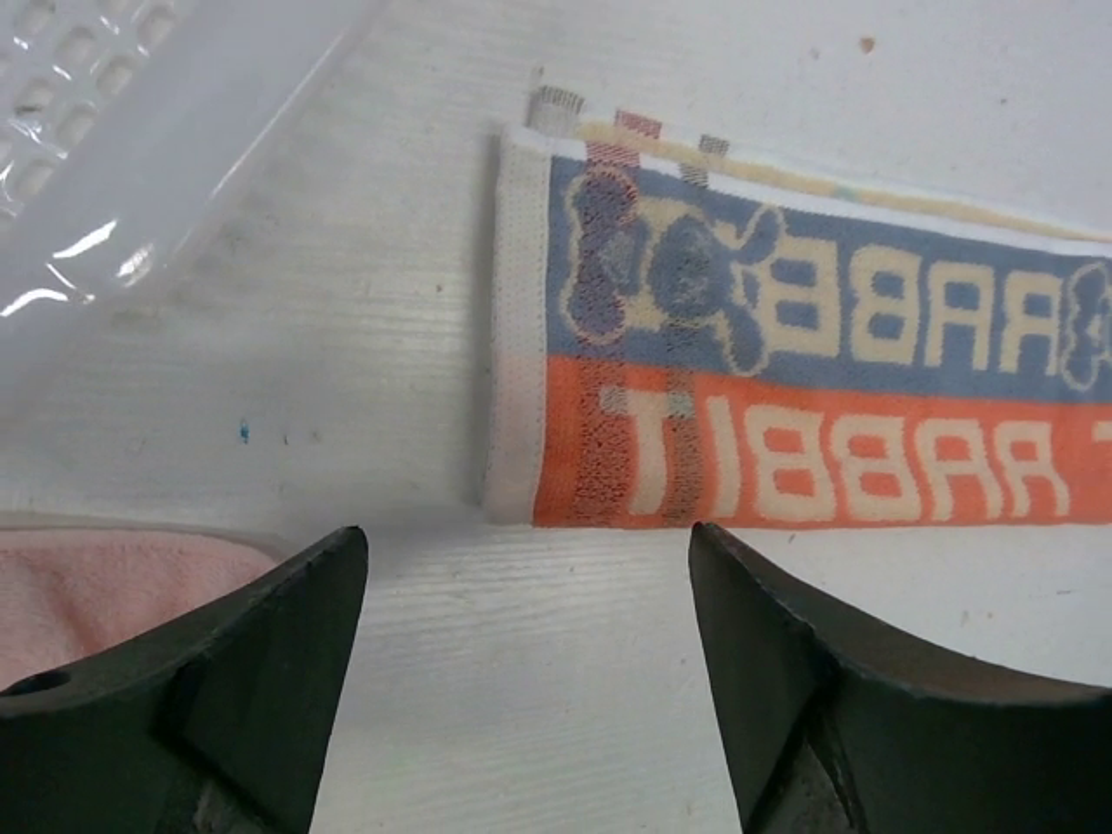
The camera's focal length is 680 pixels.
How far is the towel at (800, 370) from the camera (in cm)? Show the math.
Physical size ~ 12.5 cm
Opposite edges: (797, 527), (805, 176)
Apparent size = sqrt((805 - 797)**2 + (527 - 176)**2) = 351 px
Distance from the camera = focal length * physical size / apparent size = 680 * 12.5 / 351 = 24.2 cm
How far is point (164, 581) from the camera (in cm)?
17.8
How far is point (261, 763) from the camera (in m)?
0.094
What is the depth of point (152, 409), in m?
0.176
